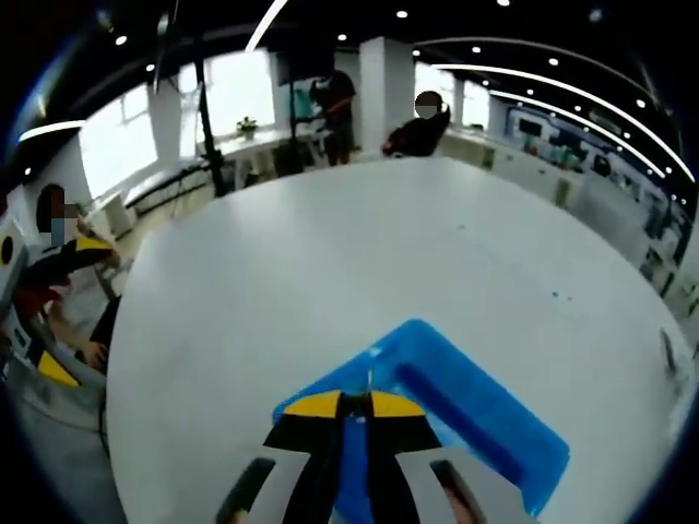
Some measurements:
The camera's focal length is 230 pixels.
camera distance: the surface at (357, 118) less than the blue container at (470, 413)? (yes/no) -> No
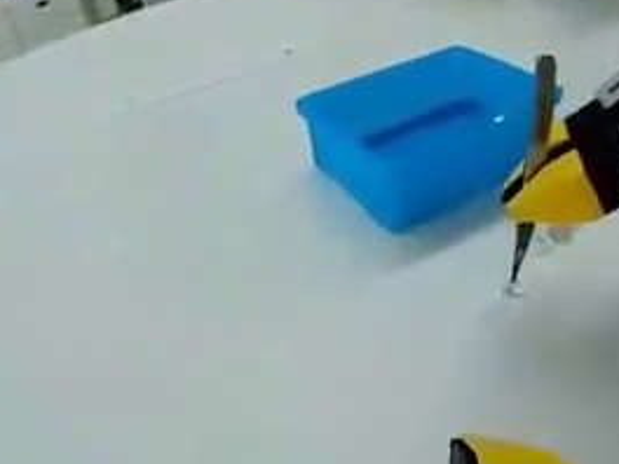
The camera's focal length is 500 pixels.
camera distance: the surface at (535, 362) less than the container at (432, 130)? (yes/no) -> Yes
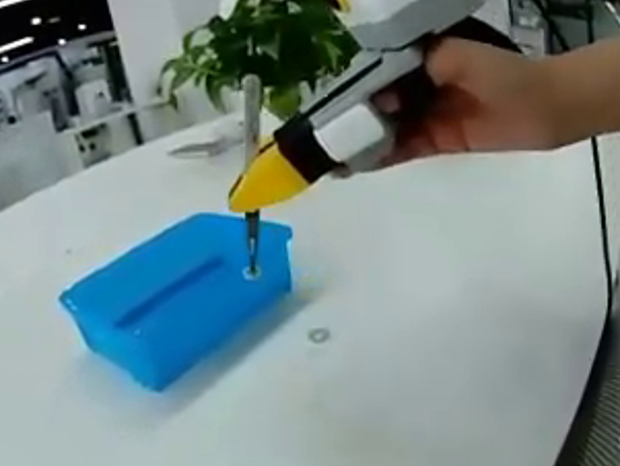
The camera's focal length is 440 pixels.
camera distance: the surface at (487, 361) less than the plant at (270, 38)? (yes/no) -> Yes
